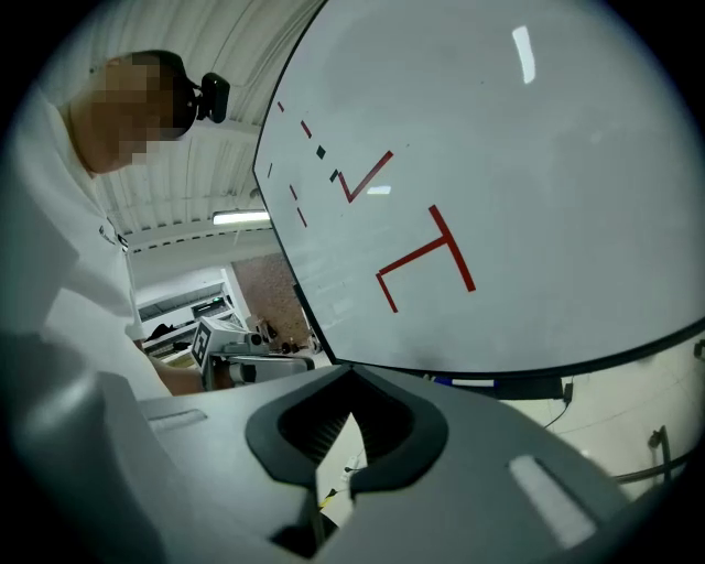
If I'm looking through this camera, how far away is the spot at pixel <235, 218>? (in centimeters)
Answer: ~179.4 cm.
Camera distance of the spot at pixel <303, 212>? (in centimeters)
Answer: ~41.2 cm.
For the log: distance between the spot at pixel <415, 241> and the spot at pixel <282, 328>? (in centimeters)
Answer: ~482.2 cm.
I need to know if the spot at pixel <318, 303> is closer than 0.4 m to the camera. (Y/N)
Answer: N.
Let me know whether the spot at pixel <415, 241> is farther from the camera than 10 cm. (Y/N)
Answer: Y.
